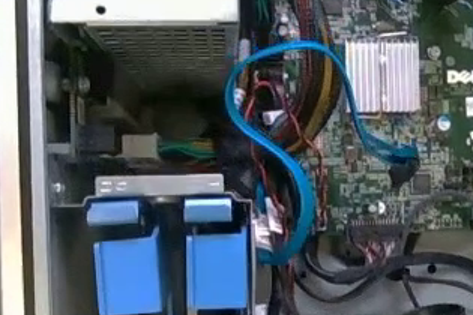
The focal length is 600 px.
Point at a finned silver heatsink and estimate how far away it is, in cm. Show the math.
Position in the image: (380, 65)
Endpoints: (381, 37), (384, 111)
Apparent size = √((384 - 381)² + (111 - 37)²) = 74 px
Real size ≈ 4.3 cm
Distance from the camera = focal length · real size / apparent size = 600 · 4.3 / 74 = 34.9 cm
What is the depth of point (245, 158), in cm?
29.3
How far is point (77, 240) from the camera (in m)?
0.232
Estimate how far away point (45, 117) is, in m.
0.203
